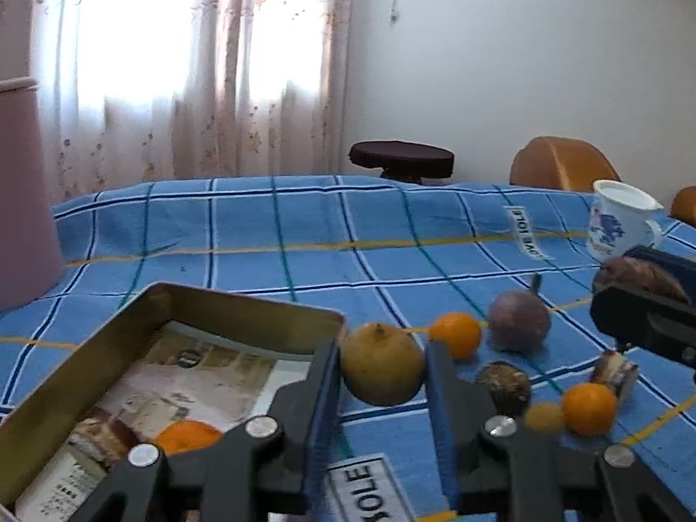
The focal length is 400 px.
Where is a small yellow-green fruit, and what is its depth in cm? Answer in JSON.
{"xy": [380, 360], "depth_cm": 10.7}
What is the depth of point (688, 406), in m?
0.218
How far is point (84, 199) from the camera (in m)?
0.387
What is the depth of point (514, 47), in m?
2.175
